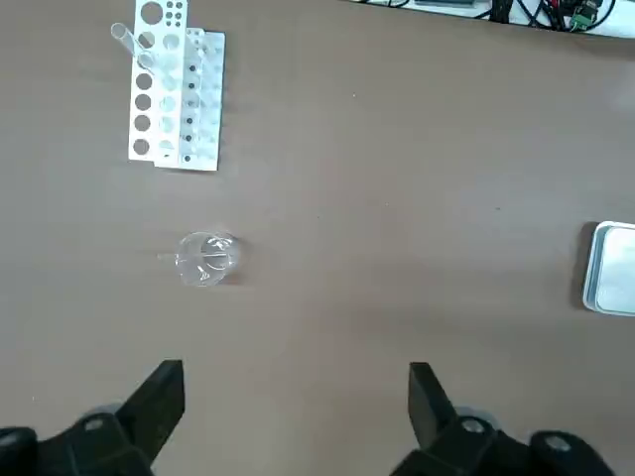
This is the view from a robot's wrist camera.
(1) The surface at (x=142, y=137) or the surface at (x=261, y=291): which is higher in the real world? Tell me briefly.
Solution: The one that's higher is the surface at (x=142, y=137).
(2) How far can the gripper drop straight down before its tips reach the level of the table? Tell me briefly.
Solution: The fingertips are 48.3cm off the table.
